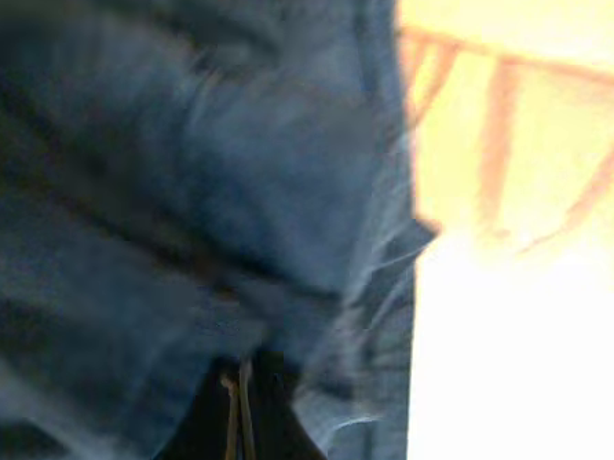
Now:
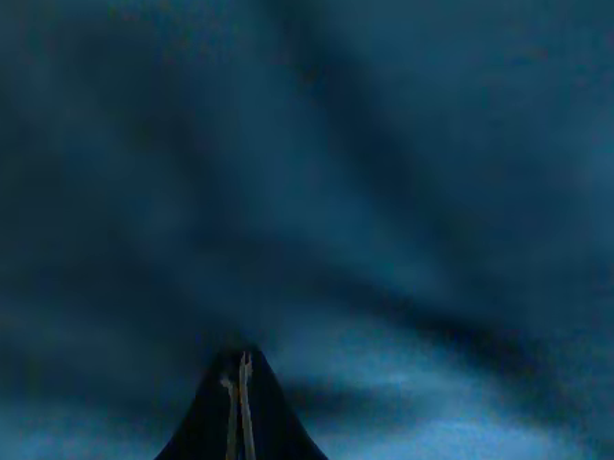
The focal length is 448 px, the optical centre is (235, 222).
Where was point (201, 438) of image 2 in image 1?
on the gripper
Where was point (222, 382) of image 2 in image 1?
on the gripper
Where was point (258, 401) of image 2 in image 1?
on the gripper
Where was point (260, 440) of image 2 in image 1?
on the gripper
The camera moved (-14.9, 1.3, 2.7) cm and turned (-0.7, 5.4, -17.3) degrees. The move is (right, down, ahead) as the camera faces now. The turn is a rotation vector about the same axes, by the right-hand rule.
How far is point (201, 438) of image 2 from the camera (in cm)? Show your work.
Match in image 1: it moves with the camera, so can't triangulate
Depth by eye ≈ 6.2 cm
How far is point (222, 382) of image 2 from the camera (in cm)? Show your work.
Match in image 1: it moves with the camera, so can't triangulate
Depth by eye ≈ 8.1 cm
